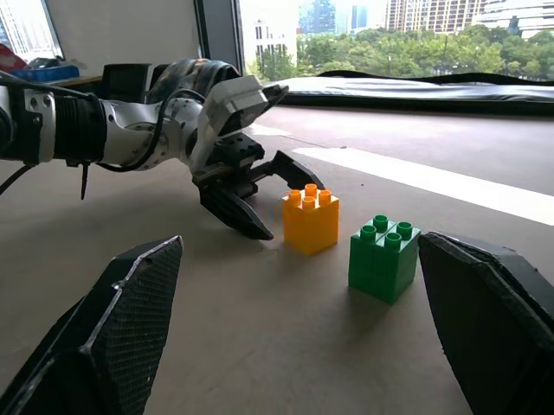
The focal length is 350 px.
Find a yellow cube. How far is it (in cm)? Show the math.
Position in the image: (310, 209)
Edges: (311, 184), (311, 254)
Span in pixels = 254 - 184 = 70 px
Real span ~ 5.2 cm
Depth = focal length * real span / span in pixels = 350 * 5.2 / 70 = 26.0 cm
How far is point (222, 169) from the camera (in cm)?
30.2
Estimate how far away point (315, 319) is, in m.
0.197
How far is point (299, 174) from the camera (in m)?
0.323
